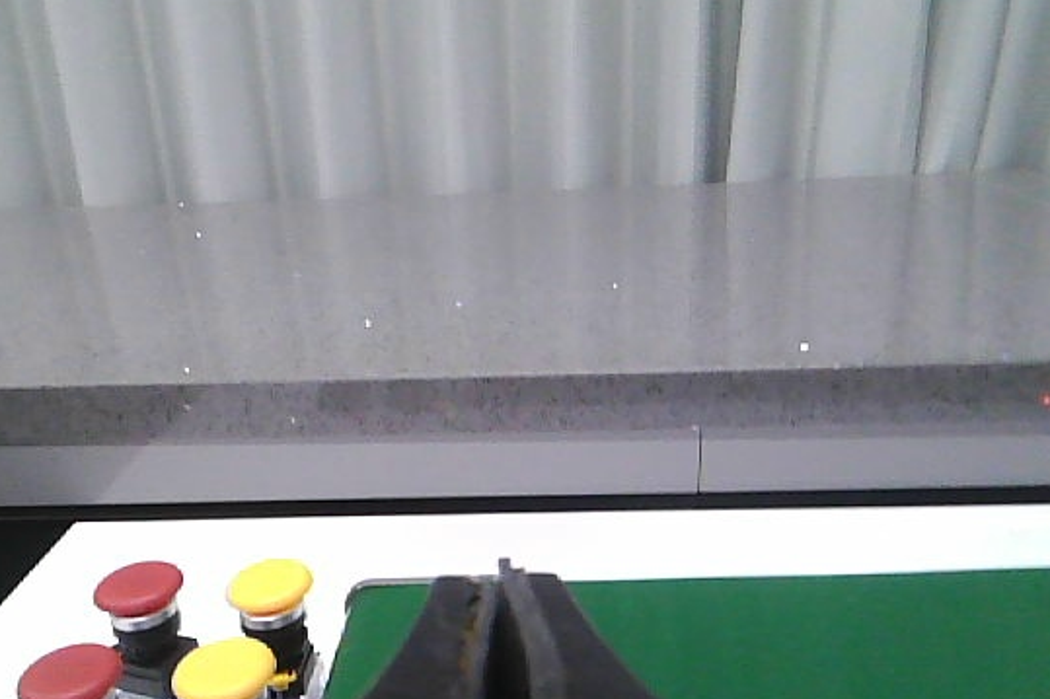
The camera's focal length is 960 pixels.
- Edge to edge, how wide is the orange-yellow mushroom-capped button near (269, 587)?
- 3.6 cm
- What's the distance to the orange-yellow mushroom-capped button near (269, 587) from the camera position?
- 42.4 cm
